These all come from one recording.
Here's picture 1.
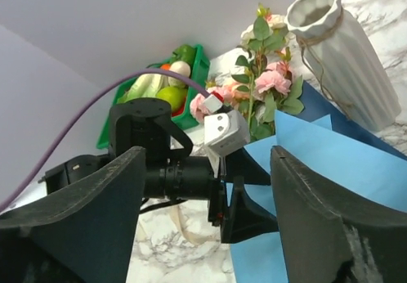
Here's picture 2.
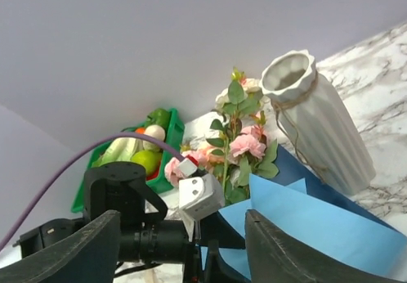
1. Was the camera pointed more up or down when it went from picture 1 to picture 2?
Up.
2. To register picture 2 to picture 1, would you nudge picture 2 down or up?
Up.
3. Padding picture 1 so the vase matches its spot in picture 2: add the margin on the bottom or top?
Top.
